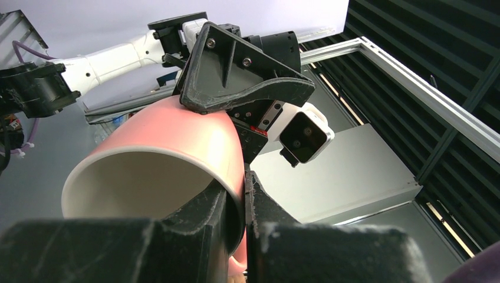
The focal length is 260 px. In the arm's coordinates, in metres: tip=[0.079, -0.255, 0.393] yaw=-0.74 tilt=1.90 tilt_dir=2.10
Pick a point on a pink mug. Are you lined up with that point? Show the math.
Pink mug: at (171, 135)
Spot straight below the gripper: (117, 214)
Offset right in the picture ≈ -0.011 m, ignoring height (the point only appears right of the landing spot because of the viewpoint)
Offset up in the picture ≈ -0.048 m, ignoring height (the point only appears above the landing spot because of the viewpoint)
Picture right, in the arm's axes = (cos(yaw), sin(yaw)) = (cos(-0.74), sin(-0.74)) = (0.738, -0.674)
Picture up, in the arm's axes = (-sin(yaw), cos(yaw)) = (0.674, 0.738)
Move = offset right × picture right + offset up × picture up = -0.011 × (0.738, -0.674) + (-0.048) × (0.674, 0.738) = (-0.040, -0.028) m
Goal = tip + move = (0.079, -0.255) + (-0.040, -0.028) = (0.039, -0.283) m
Distance to move = √((-0.040)² + (-0.028)²) = 0.049 m
Lined up (within 0.02 m)? 0.049 ≥ 0.02, so no
